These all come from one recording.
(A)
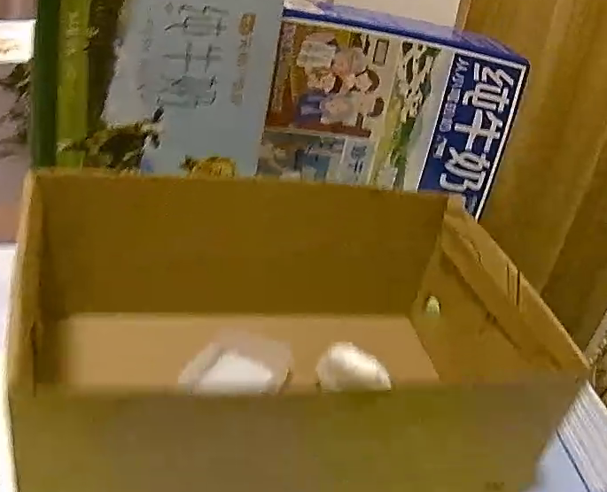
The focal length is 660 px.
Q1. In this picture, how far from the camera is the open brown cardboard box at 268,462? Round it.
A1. ~33 cm

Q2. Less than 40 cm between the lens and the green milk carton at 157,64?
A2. no

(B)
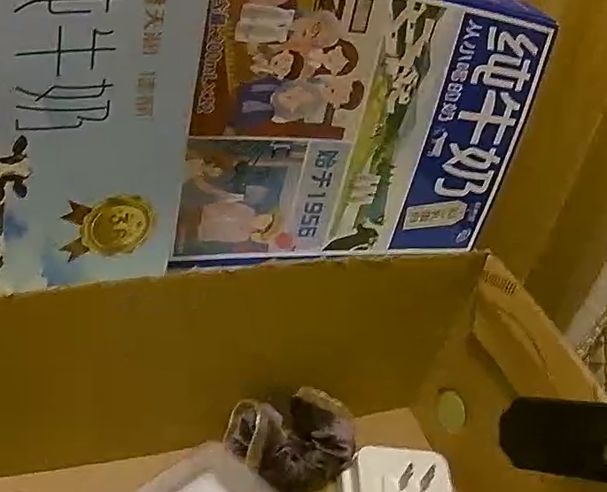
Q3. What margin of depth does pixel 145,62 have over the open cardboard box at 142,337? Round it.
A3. ~5 cm

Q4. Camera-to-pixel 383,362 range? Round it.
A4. ~37 cm

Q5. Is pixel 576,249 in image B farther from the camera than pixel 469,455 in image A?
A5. yes

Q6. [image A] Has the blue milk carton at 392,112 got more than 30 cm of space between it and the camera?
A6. yes

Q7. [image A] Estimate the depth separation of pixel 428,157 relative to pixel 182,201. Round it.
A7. ~23 cm

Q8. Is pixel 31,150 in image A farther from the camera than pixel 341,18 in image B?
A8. yes

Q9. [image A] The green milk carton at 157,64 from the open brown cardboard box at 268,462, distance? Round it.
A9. ~34 cm

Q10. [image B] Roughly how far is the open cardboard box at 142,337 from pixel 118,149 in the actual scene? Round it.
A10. ~12 cm

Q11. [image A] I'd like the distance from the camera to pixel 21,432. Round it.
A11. ~28 cm

